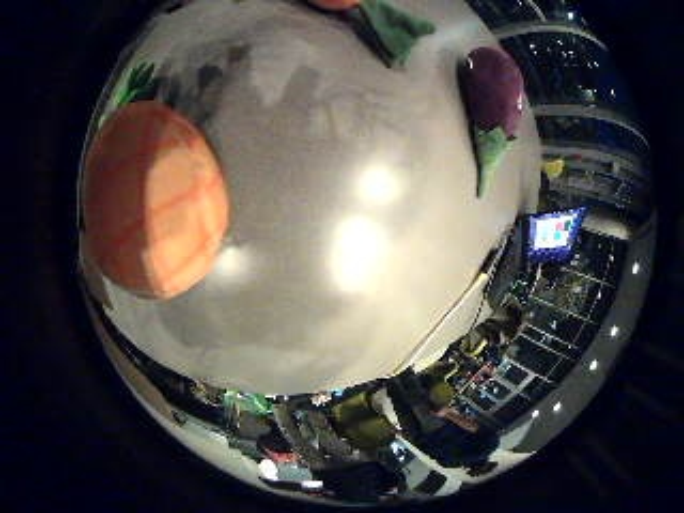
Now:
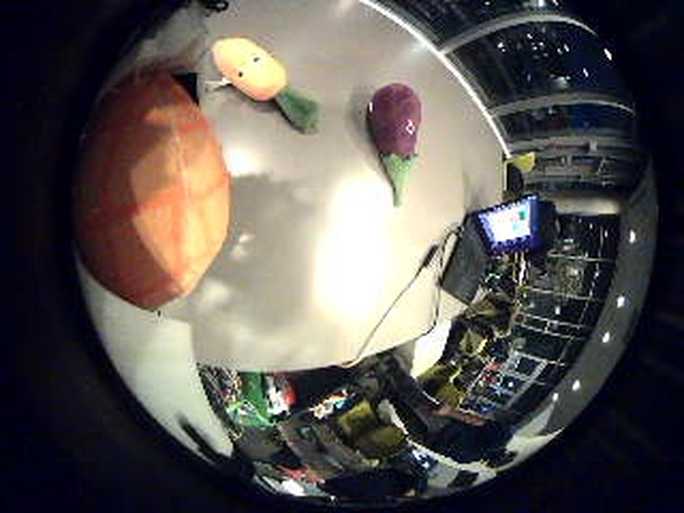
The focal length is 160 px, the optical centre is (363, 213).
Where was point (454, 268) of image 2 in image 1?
[500, 273]
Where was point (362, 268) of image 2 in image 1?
[433, 273]
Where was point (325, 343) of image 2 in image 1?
[368, 361]
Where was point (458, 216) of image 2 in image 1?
[512, 217]
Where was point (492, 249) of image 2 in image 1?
[529, 255]
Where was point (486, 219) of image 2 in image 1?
[536, 223]
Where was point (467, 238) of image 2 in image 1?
[514, 241]
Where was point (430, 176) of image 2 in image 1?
[502, 165]
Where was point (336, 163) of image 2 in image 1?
[428, 121]
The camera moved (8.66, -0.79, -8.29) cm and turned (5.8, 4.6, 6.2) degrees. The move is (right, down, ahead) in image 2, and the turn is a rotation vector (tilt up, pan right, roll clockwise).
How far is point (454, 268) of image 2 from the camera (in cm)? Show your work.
Same point in image 1: (500, 273)
Lens distortion: too large to triangulate
Depth by eye ≈ 42.0 cm
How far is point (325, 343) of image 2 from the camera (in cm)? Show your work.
Same point in image 1: (368, 361)
Lens distortion: too large to triangulate
Depth by eye ≈ 23.8 cm
